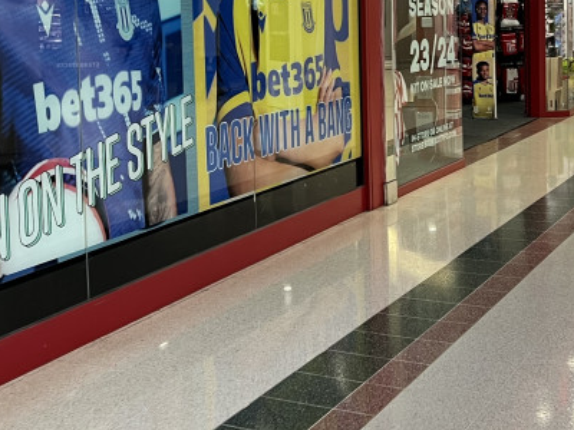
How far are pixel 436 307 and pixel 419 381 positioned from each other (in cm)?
97

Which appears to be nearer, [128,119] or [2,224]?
[2,224]

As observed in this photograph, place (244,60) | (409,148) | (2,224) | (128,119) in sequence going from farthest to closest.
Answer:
(409,148), (244,60), (128,119), (2,224)

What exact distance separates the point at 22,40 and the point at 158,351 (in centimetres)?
136

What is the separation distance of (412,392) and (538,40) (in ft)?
31.4

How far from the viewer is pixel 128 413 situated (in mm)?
3490

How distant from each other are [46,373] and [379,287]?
6.05ft

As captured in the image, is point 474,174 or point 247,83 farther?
point 474,174

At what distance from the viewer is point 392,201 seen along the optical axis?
723 cm

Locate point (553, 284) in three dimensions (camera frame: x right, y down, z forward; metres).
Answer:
(1.26, 0.32, 5.12)

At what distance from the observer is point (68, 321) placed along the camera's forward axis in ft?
13.4

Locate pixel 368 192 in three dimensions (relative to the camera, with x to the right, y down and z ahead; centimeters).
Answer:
(54, -16, 699)

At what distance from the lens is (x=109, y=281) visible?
4.35m

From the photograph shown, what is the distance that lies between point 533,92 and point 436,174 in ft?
16.5

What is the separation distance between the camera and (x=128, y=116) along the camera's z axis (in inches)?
174

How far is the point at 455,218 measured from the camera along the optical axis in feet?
22.0

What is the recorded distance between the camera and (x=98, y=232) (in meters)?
4.26

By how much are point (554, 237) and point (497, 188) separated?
1.71 metres

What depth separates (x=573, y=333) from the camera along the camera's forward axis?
437 cm

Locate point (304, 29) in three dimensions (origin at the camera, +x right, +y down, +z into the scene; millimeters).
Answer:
(108, -1108, 6017)

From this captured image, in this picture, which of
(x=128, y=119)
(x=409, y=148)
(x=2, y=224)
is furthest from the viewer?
(x=409, y=148)

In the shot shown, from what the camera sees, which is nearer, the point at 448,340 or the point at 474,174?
the point at 448,340

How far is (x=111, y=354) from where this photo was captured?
4086mm
